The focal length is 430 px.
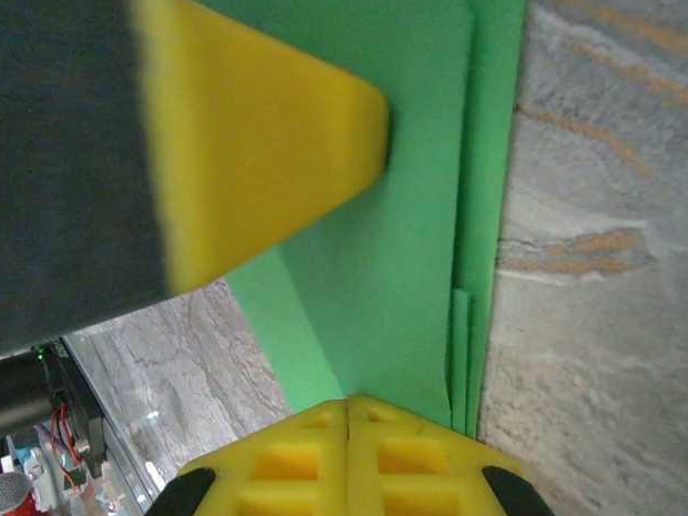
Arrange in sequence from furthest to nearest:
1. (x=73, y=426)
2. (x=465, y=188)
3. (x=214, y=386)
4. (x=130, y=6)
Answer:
1. (x=73, y=426)
2. (x=214, y=386)
3. (x=465, y=188)
4. (x=130, y=6)

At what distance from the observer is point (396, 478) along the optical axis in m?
0.060

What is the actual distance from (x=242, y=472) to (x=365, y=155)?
0.051 meters

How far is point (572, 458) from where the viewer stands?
6.3 cm

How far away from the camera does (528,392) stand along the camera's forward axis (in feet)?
0.215

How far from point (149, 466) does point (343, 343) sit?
0.693 feet

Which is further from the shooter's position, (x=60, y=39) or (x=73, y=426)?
(x=73, y=426)

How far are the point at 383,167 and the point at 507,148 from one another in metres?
0.020

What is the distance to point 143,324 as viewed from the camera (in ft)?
0.654

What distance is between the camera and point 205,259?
0.055 m

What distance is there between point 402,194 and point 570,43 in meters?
0.031

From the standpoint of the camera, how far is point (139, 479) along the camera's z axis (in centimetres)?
26.8

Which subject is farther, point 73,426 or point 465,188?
point 73,426

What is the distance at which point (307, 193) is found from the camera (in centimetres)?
6.3

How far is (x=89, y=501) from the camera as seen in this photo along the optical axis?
41.9cm

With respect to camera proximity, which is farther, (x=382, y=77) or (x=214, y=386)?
(x=214, y=386)

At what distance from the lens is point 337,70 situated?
0.060 m

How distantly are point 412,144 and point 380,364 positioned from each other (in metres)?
0.042

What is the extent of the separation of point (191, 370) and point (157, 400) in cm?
5.6

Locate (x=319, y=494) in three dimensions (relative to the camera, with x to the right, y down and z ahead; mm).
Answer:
(-3, 32, 58)

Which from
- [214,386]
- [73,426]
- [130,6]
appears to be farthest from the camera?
[73,426]

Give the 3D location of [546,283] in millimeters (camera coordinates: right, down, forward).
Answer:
(28, 4, 61)

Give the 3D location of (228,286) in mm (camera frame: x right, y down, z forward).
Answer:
(-35, 9, 132)
